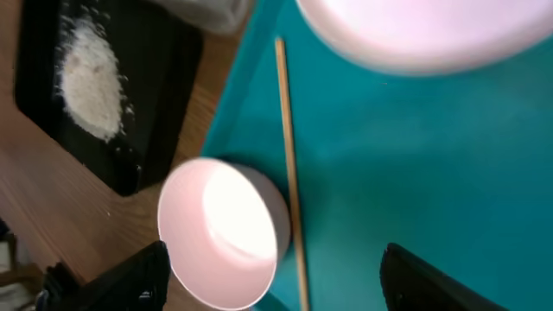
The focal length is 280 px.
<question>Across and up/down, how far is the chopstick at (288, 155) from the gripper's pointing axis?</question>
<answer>Aligning the claw with the chopstick at (288, 155) in the gripper frame takes 1.1 cm right and 2.6 cm down.</answer>
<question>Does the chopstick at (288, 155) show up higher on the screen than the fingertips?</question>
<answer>Yes.</answer>
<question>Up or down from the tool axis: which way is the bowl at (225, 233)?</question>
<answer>To aim directly at the bowl at (225, 233), the end effector must shift, in its own frame, down.</answer>
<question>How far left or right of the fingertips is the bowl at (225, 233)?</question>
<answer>In the left-right direction, the bowl at (225, 233) is displaced from the claw by 4.8 cm left.</answer>
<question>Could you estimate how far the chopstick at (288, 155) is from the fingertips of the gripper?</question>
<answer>The gap from the gripper tips to the chopstick at (288, 155) is around 14.1 cm.</answer>
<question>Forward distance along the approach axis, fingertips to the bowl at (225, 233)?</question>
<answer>In the gripper's forward direction, the gap from the tips to the bowl at (225, 233) measures 14.4 cm.</answer>
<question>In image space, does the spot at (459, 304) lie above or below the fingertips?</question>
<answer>In the shot, the spot at (459, 304) is below the fingertips.</answer>
